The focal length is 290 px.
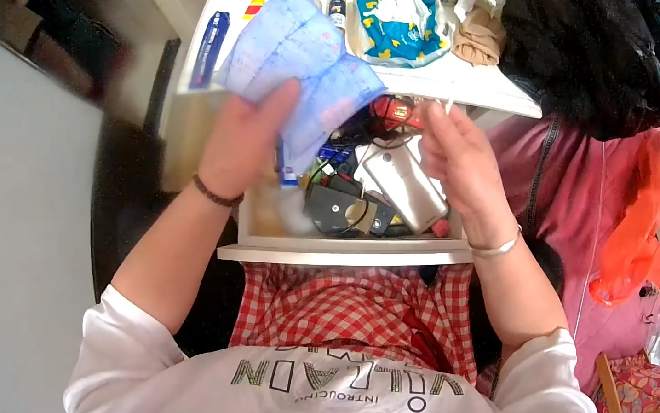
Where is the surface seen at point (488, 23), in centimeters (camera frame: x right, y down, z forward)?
(20.1, -24.0, 27.1)

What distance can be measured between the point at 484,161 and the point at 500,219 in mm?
62

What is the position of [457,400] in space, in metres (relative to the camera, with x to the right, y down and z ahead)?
(0.112, 0.181, 0.198)

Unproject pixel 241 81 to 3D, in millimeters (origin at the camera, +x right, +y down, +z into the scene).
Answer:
(-72, -97, 202)

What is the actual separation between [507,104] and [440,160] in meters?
0.139

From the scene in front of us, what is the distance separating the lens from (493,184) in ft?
0.756

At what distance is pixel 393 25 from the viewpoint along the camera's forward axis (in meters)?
0.249

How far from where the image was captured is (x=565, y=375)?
0.553 feet

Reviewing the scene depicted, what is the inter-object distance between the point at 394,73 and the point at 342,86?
0.098 meters

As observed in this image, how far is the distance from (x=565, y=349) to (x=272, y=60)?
41.8 centimetres

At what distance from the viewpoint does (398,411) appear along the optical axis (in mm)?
195

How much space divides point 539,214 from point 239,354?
466 millimetres

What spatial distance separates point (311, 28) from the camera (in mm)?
192

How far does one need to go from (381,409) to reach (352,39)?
36.5cm

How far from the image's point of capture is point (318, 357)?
250 mm

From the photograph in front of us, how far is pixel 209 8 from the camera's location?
0.900ft

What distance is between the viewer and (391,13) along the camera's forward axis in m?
0.245

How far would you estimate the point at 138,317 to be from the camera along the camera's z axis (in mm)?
217
